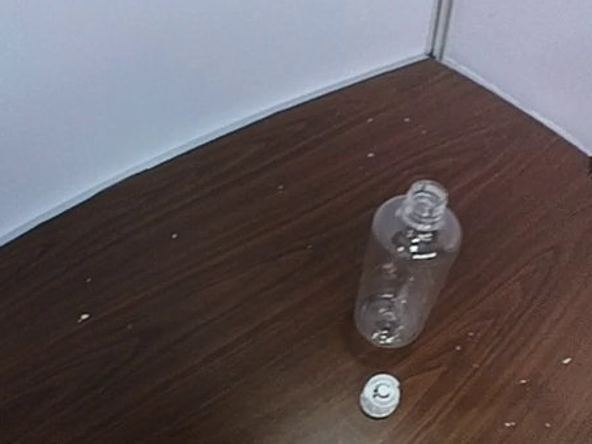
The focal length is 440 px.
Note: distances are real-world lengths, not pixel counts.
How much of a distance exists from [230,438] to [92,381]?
146 mm

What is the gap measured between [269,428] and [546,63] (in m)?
0.724

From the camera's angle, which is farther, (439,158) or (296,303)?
(439,158)

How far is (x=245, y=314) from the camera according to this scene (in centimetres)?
42.3

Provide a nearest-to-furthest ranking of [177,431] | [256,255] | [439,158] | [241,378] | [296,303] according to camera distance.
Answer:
1. [177,431]
2. [241,378]
3. [296,303]
4. [256,255]
5. [439,158]

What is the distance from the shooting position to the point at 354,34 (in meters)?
0.697

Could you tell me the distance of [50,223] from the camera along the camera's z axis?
508 millimetres

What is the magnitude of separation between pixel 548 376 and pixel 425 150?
1.139 ft

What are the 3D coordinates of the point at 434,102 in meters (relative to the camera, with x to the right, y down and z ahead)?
(0.230, -0.200, 0.690)

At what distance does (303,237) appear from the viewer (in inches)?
19.28

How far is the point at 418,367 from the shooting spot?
0.384m

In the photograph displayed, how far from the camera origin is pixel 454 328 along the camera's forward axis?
1.349 feet

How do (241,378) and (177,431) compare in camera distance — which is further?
(241,378)

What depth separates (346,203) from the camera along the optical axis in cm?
52.7

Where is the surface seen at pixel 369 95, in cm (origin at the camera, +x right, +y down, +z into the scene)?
(12.0, -20.7, 69.6)

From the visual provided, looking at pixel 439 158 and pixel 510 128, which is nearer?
pixel 439 158

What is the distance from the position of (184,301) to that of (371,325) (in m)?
0.189

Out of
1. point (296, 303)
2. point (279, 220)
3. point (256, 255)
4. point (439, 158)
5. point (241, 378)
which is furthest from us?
point (439, 158)

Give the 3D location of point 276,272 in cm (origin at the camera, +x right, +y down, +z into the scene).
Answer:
(-2.0, 5.3, 45.7)

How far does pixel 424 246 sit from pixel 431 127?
394 millimetres

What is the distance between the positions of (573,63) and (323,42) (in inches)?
16.78

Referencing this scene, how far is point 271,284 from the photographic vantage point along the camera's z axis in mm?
447

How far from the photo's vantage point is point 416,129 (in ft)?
2.078
